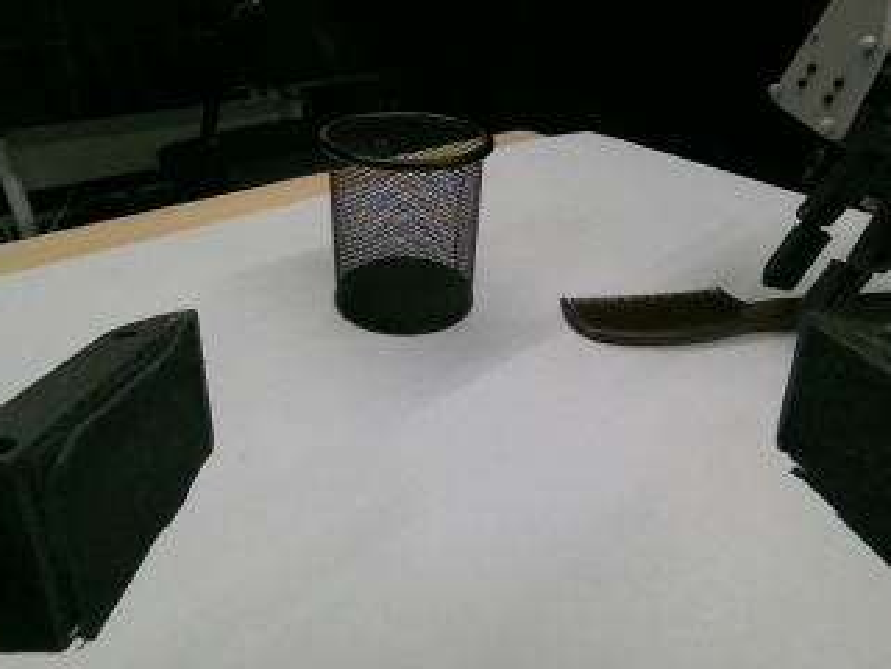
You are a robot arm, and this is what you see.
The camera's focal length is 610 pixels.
If this photo were rotated 90 degrees clockwise, would the comb at (x=689, y=316) be above or below the cup at (x=393, y=232)?
=> below
To make space for a caption beside the comb at (x=689, y=316), away from the cup at (x=393, y=232), should the image be padded on the left or right edge?
=> right
